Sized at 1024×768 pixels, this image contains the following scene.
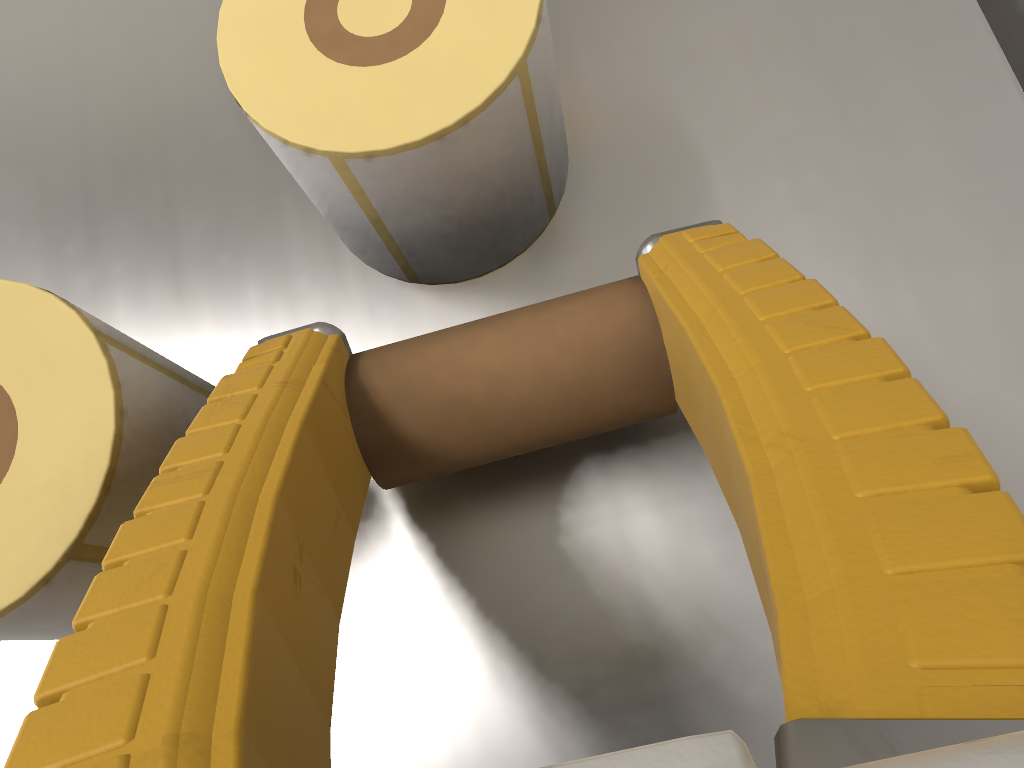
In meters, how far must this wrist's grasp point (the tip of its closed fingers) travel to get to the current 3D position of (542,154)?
0.05

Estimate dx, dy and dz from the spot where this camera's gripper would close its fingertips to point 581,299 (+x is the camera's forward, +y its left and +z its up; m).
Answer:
(-0.008, -0.015, 0.009)

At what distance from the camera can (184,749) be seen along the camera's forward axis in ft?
0.25

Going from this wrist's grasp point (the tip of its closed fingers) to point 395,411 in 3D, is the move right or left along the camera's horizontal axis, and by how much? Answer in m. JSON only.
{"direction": "left", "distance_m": 0.020}

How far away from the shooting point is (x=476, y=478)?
0.20 metres

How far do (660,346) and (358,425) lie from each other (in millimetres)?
59

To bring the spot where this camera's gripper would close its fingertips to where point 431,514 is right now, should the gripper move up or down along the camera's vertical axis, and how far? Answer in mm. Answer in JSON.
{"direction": "down", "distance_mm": 38}

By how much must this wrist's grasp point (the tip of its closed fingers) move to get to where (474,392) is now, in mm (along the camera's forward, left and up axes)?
(-13, 5, -9)

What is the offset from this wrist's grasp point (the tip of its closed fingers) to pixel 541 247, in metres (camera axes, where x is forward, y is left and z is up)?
(0.041, -0.009, 0.028)

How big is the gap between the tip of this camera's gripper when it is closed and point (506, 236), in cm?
4.0

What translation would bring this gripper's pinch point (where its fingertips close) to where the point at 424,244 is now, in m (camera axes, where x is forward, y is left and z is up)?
(0.020, 0.018, 0.025)

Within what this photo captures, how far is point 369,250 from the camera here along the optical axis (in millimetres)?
198

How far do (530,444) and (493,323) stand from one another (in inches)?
0.98

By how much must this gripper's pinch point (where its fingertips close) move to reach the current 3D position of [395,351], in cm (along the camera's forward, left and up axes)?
(-0.6, 2.1, -0.1)

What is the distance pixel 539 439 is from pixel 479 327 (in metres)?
0.03

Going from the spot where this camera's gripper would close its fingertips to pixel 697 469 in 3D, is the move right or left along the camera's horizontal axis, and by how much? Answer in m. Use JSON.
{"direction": "right", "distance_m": 0.044}

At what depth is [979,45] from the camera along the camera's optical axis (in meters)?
0.21

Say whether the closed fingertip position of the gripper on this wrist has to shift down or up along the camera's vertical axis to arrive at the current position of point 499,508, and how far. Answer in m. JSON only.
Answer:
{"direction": "down", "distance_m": 0.036}

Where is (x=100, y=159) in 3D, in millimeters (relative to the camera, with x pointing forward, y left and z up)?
(238, 119, 65)

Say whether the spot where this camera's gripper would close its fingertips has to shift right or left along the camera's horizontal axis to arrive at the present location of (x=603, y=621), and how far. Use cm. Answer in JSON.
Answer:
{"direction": "right", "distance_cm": 2.2}
